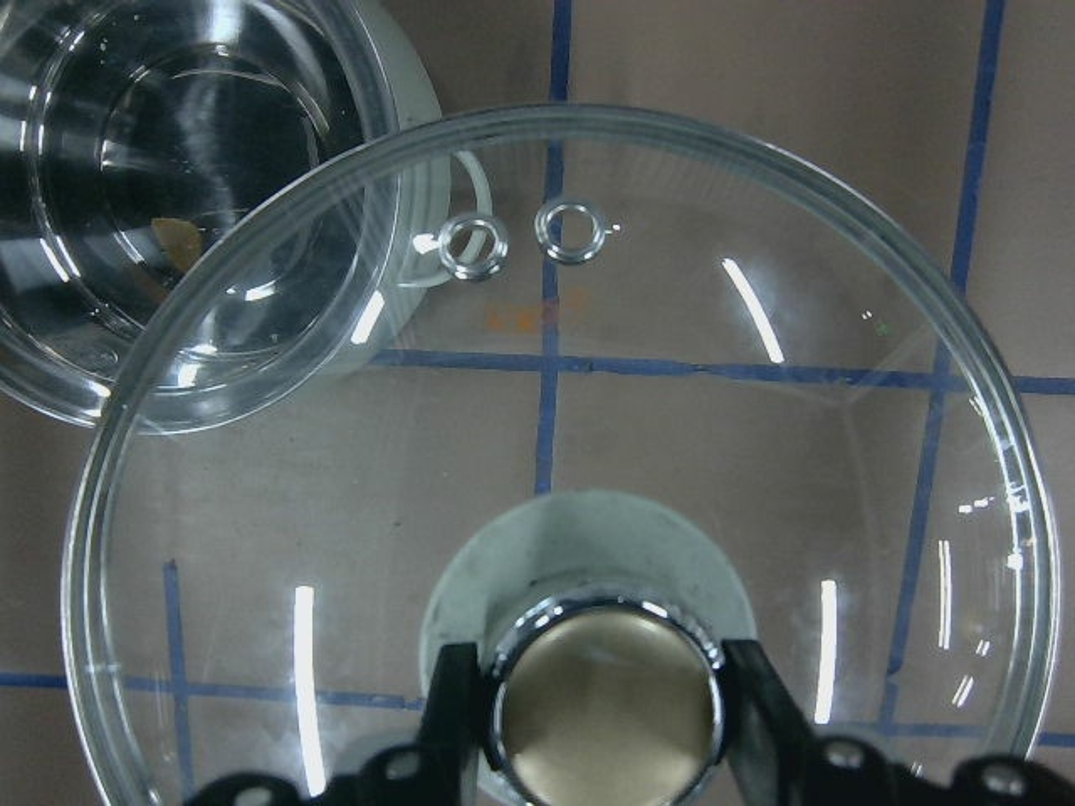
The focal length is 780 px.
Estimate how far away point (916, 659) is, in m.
0.484
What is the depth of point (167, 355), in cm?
18.8
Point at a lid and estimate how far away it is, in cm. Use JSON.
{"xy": [699, 336], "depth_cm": 45.7}
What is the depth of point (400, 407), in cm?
48.7
